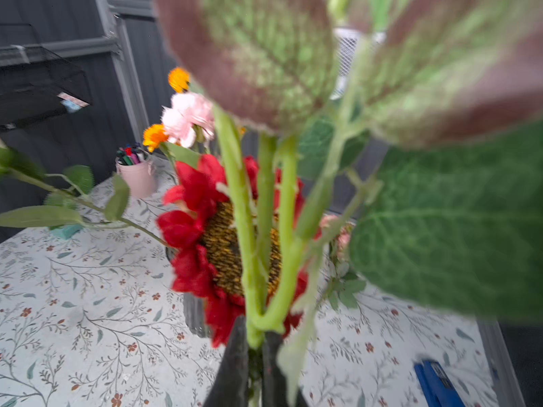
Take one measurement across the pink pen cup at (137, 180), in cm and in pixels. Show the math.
Actual size ≈ 10.9 cm
Edge pixels: (134, 164), (142, 198)
Apparent size = √((142 - 134)² + (198 - 164)²) = 35 px
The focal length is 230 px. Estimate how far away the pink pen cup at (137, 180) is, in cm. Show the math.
Depth = focal length × actual size / apparent size = 230 × 10.9 / 35 = 71.6 cm
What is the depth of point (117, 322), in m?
0.47
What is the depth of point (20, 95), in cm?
54.8
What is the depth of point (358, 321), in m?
0.49
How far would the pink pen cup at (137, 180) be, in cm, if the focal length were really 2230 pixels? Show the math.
Depth = focal length × actual size / apparent size = 2230 × 10.9 / 35 = 694.5 cm
